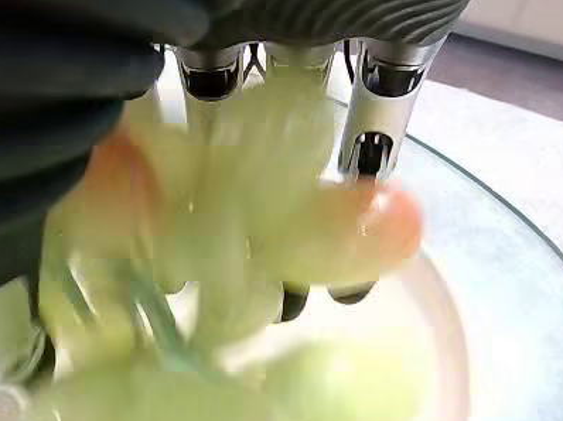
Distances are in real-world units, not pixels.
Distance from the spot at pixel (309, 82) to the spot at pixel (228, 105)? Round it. ~0.02 meters.
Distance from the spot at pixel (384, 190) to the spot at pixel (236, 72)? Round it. ~0.05 meters.
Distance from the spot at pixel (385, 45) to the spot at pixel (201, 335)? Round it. ~0.09 meters.
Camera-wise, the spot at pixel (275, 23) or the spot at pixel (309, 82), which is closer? The spot at pixel (275, 23).
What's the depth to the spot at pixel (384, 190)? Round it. ~0.13 meters.
